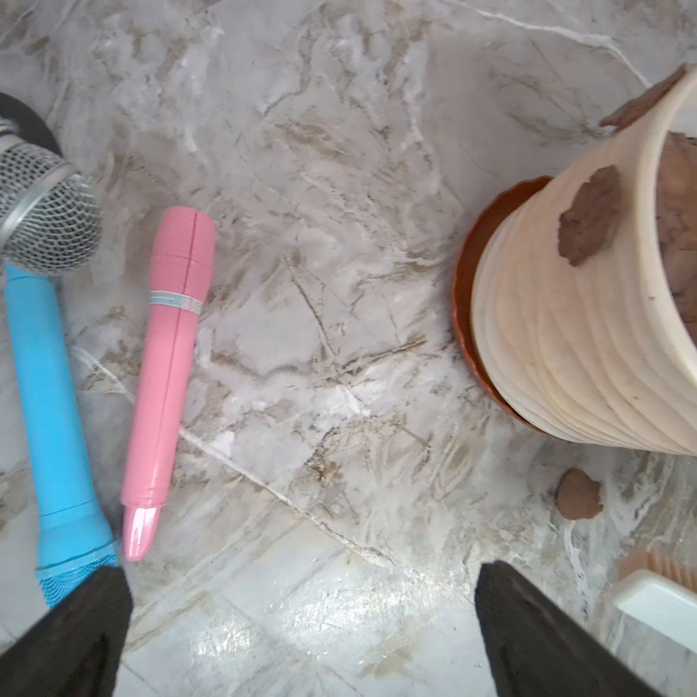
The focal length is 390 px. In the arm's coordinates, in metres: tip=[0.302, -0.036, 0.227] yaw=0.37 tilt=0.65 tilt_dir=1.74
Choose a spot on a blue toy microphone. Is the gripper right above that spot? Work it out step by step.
Blue toy microphone: pixel (74, 541)
Going straight down, the gripper lands at: (264, 479)
Gap right in the image ~ -0.122 m
Gap up in the image ~ -0.029 m
Image right, in the arm's axes = (cos(yaw), sin(yaw)) = (cos(0.37), sin(0.37)) = (0.932, 0.362)
Image up, in the arm's axes = (-sin(yaw), cos(yaw)) = (-0.362, 0.932)
Move = gap right * image right + gap up * image up = -0.122 * (0.932, 0.362) + (-0.029) * (-0.362, 0.932) = (-0.103, -0.071) m
Goal = tip + move = (0.302, -0.036) + (-0.103, -0.071) = (0.199, -0.107) m
Distance to move = sqrt((-0.103)**2 + (-0.071)**2) = 0.125 m
Lined up (within 0.02 m)? 0.125 >= 0.02, so no
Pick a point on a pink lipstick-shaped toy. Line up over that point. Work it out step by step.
Pink lipstick-shaped toy: pixel (182, 259)
Going straight down, the gripper lands at: (264, 479)
Gap right in the image ~ -0.061 m
Gap up in the image ~ 0.146 m
Image right, in the arm's axes = (cos(yaw), sin(yaw)) = (cos(0.37), sin(0.37)) = (0.932, 0.362)
Image up, in the arm's axes = (-sin(yaw), cos(yaw)) = (-0.362, 0.932)
Move = gap right * image right + gap up * image up = -0.061 * (0.932, 0.362) + 0.146 * (-0.362, 0.932) = (-0.110, 0.114) m
Goal = tip + move = (0.302, -0.036) + (-0.110, 0.114) = (0.192, 0.078) m
Distance to move = sqrt((-0.110)**2 + 0.114**2) = 0.158 m
Already lined up (within 0.02 m)? 0.158 >= 0.02, so no
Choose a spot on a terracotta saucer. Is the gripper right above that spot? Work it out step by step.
Terracotta saucer: pixel (492, 219)
Going straight down, the gripper lands at: (264, 479)
Gap right in the image ~ 0.191 m
Gap up in the image ~ 0.202 m
Image right, in the arm's axes = (cos(yaw), sin(yaw)) = (cos(0.37), sin(0.37)) = (0.932, 0.362)
Image up, in the arm's axes = (-sin(yaw), cos(yaw)) = (-0.362, 0.932)
Move = gap right * image right + gap up * image up = 0.191 * (0.932, 0.362) + 0.202 * (-0.362, 0.932) = (0.105, 0.257) m
Goal = tip + move = (0.302, -0.036) + (0.105, 0.257) = (0.407, 0.221) m
Distance to move = sqrt(0.105**2 + 0.257**2) = 0.278 m
Lined up (within 0.02 m)? 0.278 >= 0.02, so no
